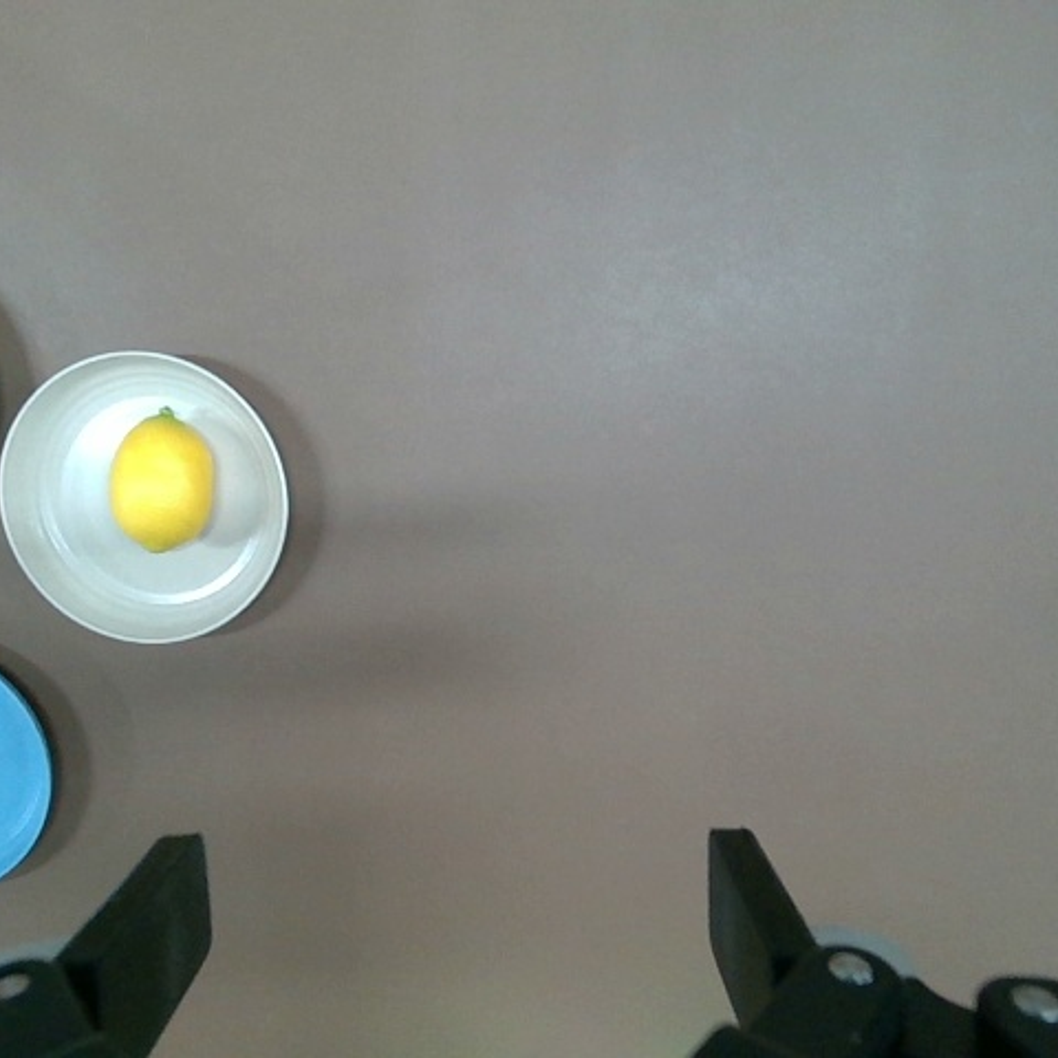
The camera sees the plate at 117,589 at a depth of 23.7 inches.
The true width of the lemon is 2.4 inches.
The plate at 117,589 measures 7.8 inches across.
